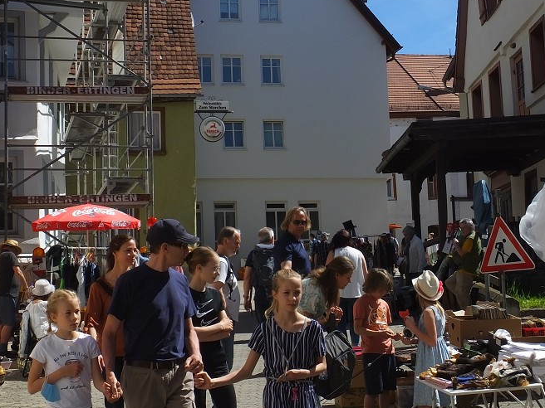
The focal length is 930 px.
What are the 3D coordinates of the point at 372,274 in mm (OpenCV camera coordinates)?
(889, 631, 8268)

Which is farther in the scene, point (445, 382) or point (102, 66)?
point (102, 66)

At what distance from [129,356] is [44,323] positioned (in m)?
6.71

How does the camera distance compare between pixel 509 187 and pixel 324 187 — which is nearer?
pixel 509 187

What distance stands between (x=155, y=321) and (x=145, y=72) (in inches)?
670

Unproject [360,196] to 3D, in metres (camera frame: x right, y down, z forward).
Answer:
(3.34, -0.30, 35.51)

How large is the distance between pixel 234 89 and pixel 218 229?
5.45 metres

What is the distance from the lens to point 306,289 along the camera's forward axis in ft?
31.0

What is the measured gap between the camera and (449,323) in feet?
33.6

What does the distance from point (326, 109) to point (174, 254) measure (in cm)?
3040

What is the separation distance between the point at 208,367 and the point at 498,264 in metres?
5.90

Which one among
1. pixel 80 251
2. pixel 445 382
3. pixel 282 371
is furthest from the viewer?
pixel 80 251

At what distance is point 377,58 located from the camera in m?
36.0

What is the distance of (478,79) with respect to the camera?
27970mm

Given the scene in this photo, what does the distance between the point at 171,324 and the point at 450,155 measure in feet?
48.8

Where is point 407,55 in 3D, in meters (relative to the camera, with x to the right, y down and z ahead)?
(7.56, -8.30, 52.11)

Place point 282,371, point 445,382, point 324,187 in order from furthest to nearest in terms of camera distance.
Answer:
point 324,187
point 445,382
point 282,371

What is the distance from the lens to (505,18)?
24.7m

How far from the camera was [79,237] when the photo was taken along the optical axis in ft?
85.0

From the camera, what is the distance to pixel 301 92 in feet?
117

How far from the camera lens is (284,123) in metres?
35.4

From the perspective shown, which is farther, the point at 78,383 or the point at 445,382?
the point at 445,382

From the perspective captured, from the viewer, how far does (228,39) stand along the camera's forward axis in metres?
35.4
